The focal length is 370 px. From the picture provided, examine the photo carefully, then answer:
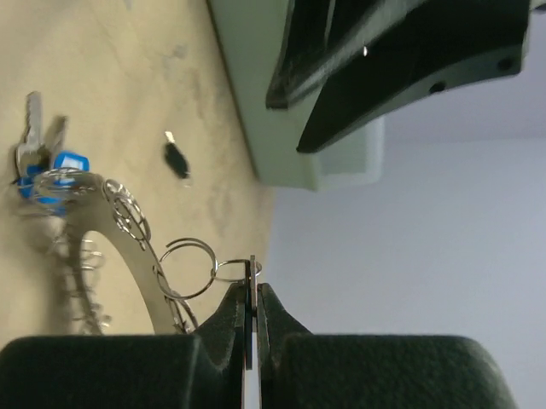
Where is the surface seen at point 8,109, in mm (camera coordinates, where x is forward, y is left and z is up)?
(192, 143, 51)

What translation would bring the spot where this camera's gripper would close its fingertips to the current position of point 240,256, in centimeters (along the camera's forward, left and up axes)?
(42.9, 4.3, -5.4)

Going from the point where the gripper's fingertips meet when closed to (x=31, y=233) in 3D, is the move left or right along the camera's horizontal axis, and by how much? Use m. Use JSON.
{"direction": "left", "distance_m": 0.130}

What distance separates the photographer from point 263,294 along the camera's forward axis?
117 millimetres

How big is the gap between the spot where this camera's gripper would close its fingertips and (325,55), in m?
0.105

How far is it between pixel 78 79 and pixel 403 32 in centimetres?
20.7

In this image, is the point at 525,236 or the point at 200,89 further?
the point at 525,236

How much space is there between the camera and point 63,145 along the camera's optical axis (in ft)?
0.752

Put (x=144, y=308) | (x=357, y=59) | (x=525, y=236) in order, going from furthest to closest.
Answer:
(x=525, y=236) > (x=144, y=308) > (x=357, y=59)

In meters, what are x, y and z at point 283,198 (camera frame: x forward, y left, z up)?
(0.859, -0.023, 0.012)

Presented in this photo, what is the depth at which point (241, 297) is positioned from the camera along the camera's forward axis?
11.3 centimetres

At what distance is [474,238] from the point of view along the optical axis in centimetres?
71.6

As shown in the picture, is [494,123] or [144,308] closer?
[144,308]

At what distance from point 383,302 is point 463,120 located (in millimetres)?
442

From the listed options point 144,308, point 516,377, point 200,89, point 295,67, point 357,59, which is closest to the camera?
point 295,67

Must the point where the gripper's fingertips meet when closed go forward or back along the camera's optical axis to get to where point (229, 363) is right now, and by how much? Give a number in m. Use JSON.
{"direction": "back", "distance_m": 0.106}

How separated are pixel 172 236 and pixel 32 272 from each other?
168mm

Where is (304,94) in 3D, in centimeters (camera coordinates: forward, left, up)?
(17.4, -1.4, 5.1)

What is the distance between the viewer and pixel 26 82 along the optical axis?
0.670 ft

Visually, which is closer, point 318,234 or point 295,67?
point 295,67

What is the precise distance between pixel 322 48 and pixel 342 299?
23.11 inches

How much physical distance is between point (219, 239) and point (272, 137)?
7.57 inches

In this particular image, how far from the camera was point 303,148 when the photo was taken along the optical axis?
21.0 centimetres

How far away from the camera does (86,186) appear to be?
0.179m

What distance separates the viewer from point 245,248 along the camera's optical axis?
0.605 m

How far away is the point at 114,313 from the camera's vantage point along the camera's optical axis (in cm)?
27.6

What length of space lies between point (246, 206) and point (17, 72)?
443 mm
